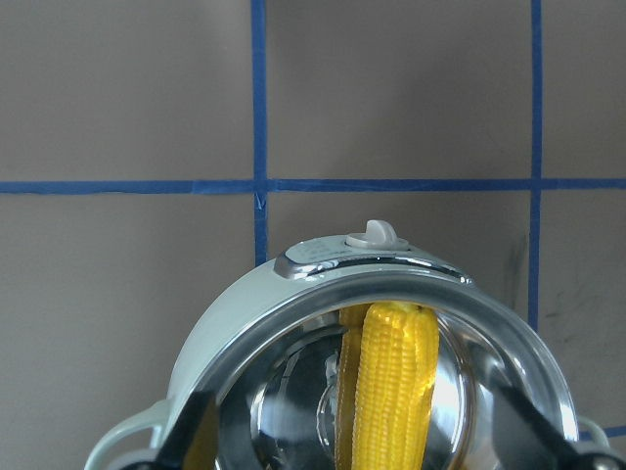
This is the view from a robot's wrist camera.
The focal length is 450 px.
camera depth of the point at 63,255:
32.5 centimeters
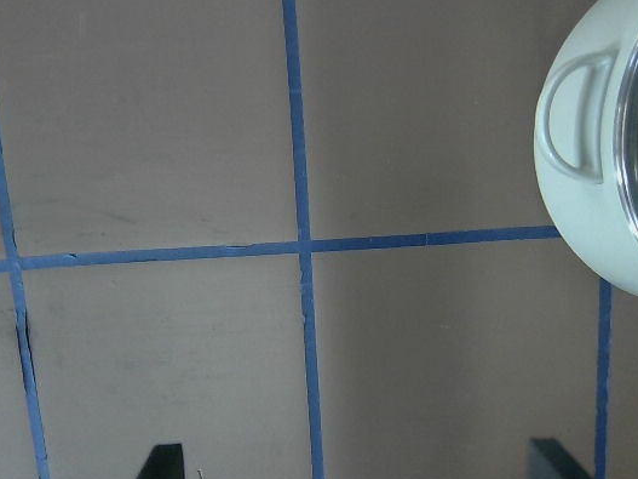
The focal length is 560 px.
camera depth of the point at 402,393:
46.7 centimeters
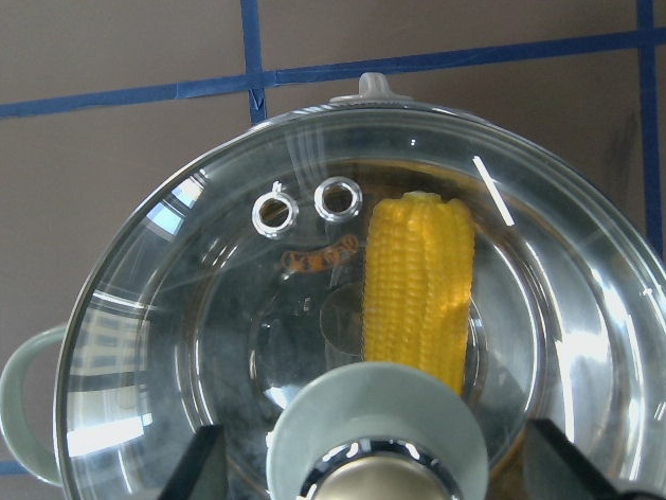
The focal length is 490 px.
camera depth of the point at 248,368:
27.3 centimeters
